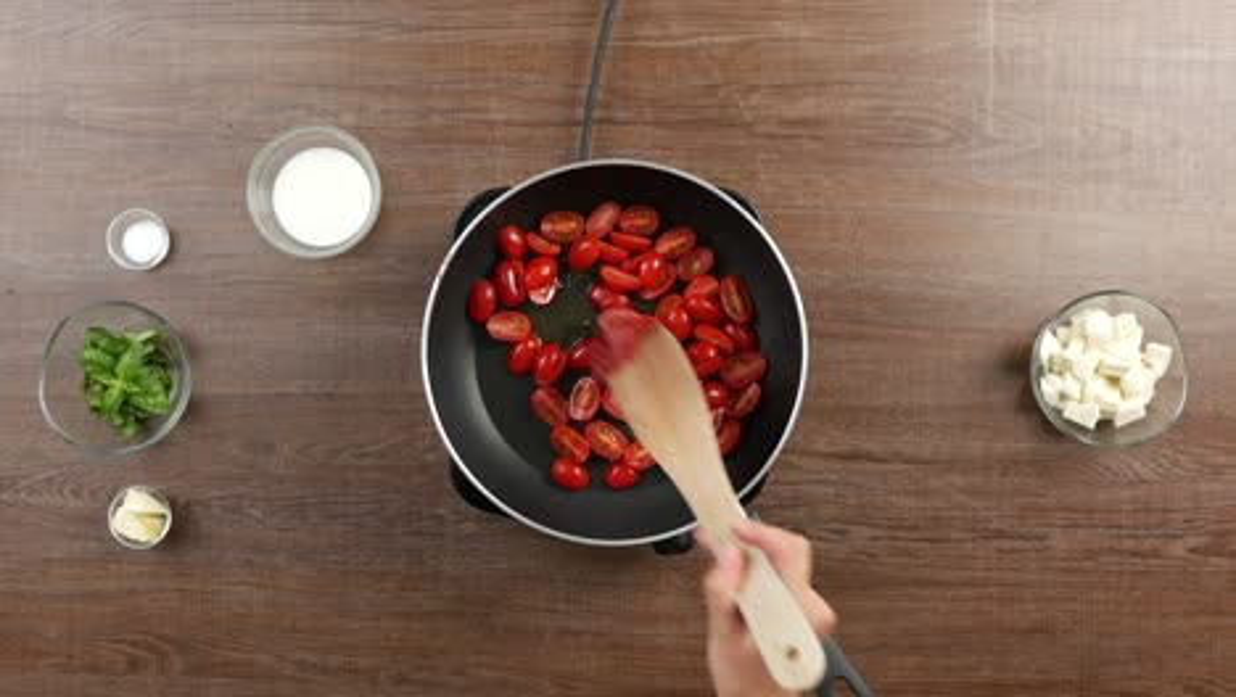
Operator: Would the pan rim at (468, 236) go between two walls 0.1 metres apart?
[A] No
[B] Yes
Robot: A
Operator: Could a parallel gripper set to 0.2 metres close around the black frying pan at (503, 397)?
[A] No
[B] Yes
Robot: A
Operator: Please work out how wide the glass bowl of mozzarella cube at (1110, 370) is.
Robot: 0.1 metres
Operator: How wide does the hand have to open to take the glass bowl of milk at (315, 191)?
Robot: 0.1 metres
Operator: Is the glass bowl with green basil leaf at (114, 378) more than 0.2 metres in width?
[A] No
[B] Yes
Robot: A
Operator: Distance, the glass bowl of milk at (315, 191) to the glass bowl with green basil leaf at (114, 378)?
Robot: 0.2 metres
